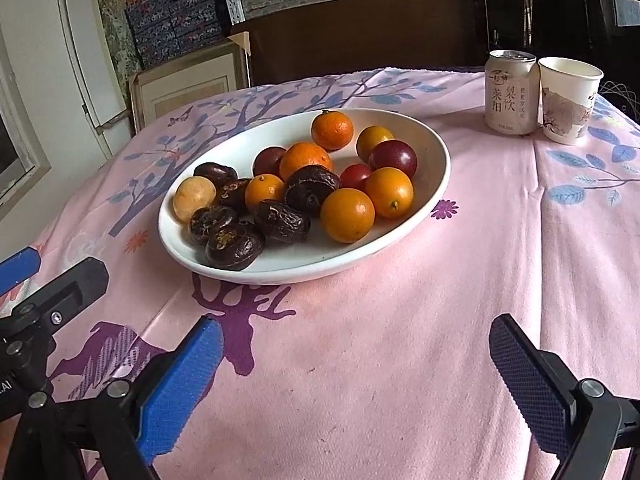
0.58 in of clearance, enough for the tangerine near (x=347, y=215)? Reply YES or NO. NO
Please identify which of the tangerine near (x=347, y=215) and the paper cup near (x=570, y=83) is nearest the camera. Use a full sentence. Between the tangerine near (x=347, y=215) and the paper cup near (x=570, y=83), the one closer to the camera is the tangerine.
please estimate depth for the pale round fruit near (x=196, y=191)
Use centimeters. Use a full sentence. Measured from the camera, the pale round fruit near (x=196, y=191) is 25.7 cm away.
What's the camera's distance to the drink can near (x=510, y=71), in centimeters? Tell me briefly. The drink can near (x=510, y=71) sits 29.5 cm from the camera.
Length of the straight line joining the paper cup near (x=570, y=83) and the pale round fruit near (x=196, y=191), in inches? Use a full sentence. The paper cup near (x=570, y=83) and the pale round fruit near (x=196, y=191) sit about 14.2 in from each other.
